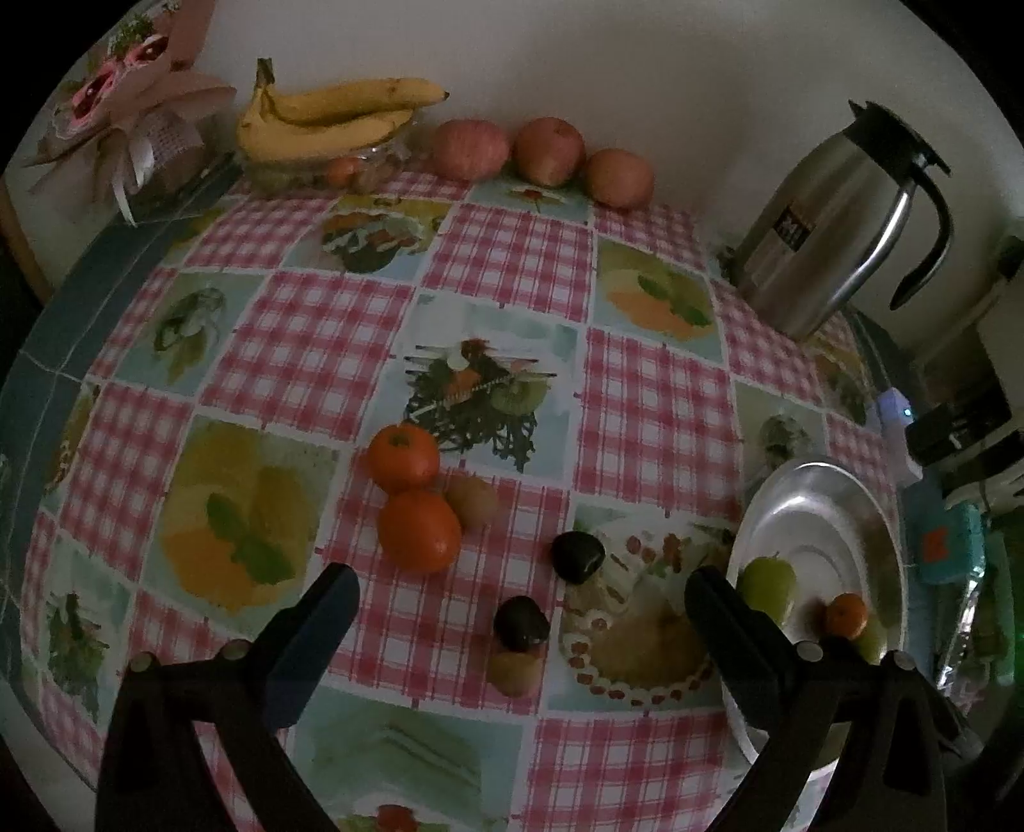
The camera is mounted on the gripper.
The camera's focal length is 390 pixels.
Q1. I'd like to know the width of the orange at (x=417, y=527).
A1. 3.8 cm.

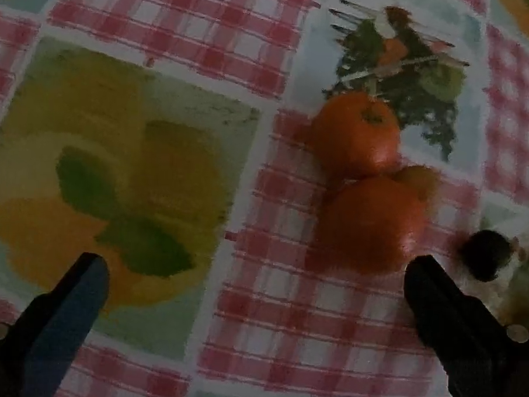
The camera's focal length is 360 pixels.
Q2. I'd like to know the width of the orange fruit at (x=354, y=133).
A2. 3.8 cm.

